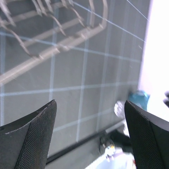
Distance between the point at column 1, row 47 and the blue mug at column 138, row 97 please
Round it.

0.57 metres.

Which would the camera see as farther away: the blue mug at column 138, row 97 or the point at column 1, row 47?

The blue mug at column 138, row 97.

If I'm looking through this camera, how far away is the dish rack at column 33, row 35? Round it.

0.28 metres.

